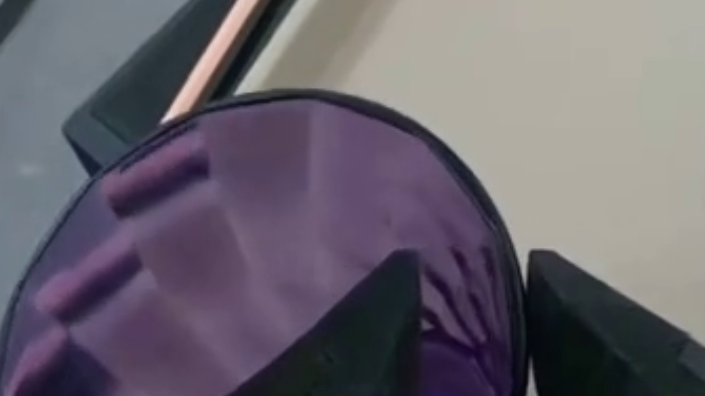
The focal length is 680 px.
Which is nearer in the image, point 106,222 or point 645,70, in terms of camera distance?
point 106,222

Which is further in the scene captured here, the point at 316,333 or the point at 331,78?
the point at 331,78

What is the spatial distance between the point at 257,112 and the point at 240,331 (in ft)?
0.124

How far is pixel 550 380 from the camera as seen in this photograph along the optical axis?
8.7 cm

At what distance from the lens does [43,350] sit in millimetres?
124

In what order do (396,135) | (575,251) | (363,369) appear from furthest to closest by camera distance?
(575,251) → (396,135) → (363,369)

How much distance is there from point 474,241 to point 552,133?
0.196 metres

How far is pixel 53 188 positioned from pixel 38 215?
0.057m

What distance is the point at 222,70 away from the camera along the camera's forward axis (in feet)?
1.071

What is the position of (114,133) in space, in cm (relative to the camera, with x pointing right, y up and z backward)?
(-25.0, 6.9, -74.4)

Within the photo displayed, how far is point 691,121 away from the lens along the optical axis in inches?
10.93

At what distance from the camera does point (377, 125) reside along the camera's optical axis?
0.115 meters

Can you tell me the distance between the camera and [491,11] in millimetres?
314

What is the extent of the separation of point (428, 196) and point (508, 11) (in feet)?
0.746

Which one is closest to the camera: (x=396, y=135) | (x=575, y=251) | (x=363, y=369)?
(x=363, y=369)

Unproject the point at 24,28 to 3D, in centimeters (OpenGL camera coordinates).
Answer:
(-70.9, 37.0, -152.2)

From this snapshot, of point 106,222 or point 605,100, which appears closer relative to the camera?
point 106,222

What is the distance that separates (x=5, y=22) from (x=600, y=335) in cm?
171.5

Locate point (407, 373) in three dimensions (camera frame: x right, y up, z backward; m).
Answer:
(0.006, -0.020, -0.078)

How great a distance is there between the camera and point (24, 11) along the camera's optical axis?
154.0cm

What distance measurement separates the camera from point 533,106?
294 millimetres

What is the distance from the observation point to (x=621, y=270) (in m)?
0.264

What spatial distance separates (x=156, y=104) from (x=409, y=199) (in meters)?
0.676
